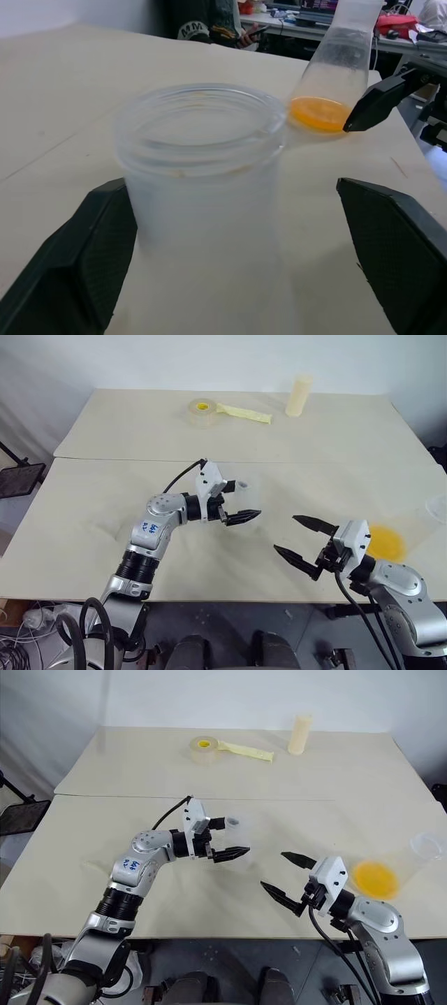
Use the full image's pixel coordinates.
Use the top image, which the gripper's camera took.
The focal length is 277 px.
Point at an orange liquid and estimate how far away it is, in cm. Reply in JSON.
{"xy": [320, 114], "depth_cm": 33.2}
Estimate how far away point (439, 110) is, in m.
0.22
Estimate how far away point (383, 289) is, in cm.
7.2
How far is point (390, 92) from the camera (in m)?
0.20
